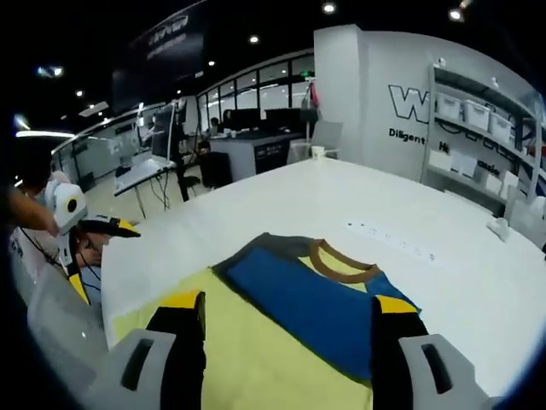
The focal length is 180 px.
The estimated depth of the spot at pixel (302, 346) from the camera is 19 cm.
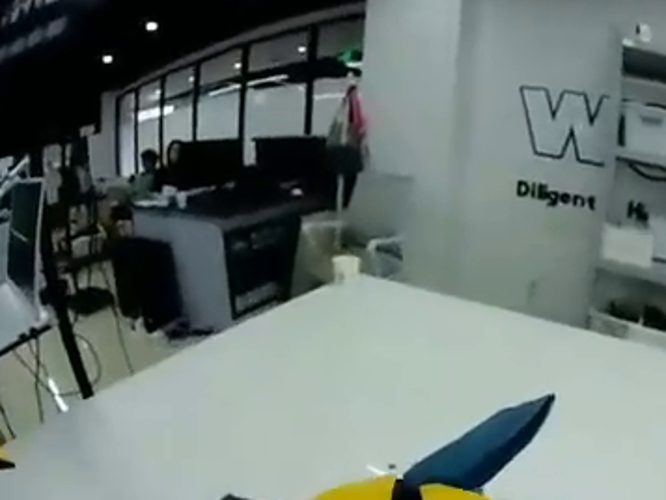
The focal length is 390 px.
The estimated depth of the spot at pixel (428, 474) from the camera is 11 cm.
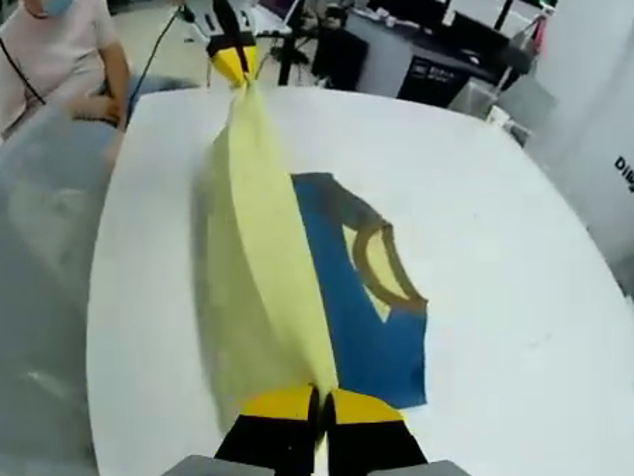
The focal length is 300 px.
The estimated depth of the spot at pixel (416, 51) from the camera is 177 cm.
